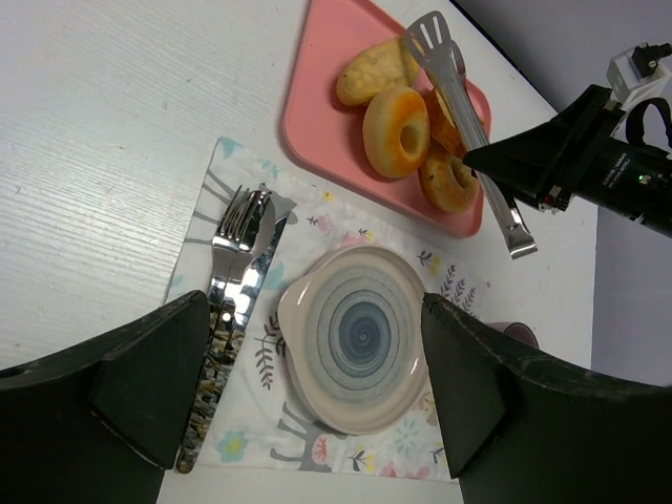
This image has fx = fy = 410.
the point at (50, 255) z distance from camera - 0.282 m.
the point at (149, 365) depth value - 0.098 m.
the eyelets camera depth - No eyelets visible.
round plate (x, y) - (357, 338)
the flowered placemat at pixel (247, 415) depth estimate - 0.348 m.
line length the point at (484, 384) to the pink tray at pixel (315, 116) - 0.374 m.
